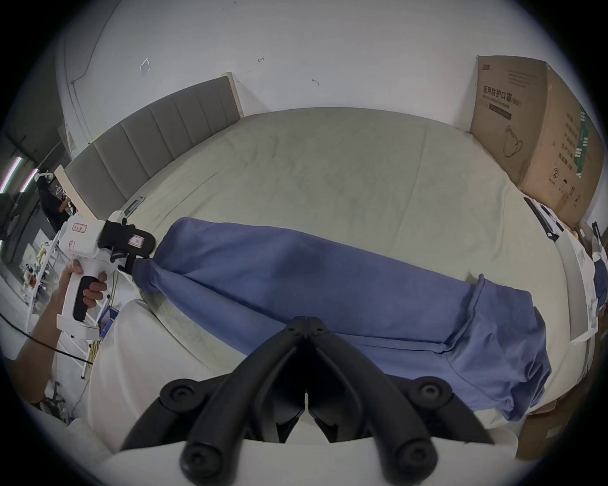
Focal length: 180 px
Prompt: Can you see whether the spot at x=435, y=324 or the spot at x=441, y=366 is farther from the camera?
Response: spot at x=435, y=324

Prompt: Is distance camera to the spot at x=355, y=130 smaller than 200 millimetres? (yes/no)
Response: no

Prompt: How far from the camera would you say the spot at x=328, y=254 is, in mm? Leave out the unit.
Response: 211

Prompt: Looking at this photo, what's the depth of the spot at x=174, y=356, in mm? Leave out the unit.
Response: 166

Prompt: Can you estimate how far the spot at x=328, y=254 is from the spot at x=193, y=334, in mm? Leave out the unit.
Response: 202

Prompt: Is the spot at x=387, y=318 or is the spot at x=193, y=334 the farther one from the camera?
Response: spot at x=193, y=334

